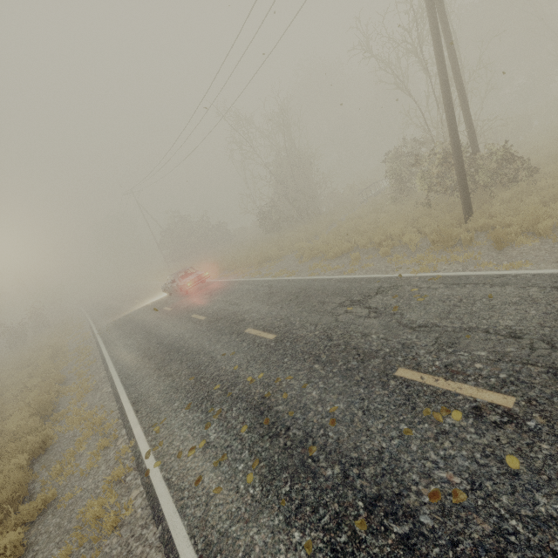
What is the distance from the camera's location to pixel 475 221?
30.0 feet

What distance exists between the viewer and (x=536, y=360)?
370cm

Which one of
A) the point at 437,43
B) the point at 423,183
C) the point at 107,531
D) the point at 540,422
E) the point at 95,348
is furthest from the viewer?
the point at 95,348

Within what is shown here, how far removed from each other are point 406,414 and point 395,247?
8035 mm

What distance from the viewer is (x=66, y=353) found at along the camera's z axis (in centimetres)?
1725

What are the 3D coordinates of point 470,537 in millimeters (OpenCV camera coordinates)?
(1684, 2275, 2455)

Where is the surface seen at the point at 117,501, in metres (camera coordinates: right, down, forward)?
(-2.74, 3.78, 4.73)

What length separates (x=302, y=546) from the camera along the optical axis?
295 centimetres

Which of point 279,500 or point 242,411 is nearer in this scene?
point 279,500

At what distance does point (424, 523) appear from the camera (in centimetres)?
268

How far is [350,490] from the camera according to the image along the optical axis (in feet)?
10.6

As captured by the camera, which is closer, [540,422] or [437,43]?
[540,422]

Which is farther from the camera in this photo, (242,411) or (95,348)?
(95,348)

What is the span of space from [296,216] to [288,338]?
19565 mm

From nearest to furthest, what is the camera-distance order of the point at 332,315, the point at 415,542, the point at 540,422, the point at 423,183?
the point at 415,542, the point at 540,422, the point at 332,315, the point at 423,183

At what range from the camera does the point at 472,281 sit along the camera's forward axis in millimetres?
6156

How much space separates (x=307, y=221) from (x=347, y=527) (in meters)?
24.0

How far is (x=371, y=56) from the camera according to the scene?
14023 mm

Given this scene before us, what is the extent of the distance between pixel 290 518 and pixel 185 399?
402 centimetres

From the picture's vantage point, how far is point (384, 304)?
6.66 m

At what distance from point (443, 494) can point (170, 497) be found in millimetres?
3815

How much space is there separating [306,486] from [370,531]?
902mm
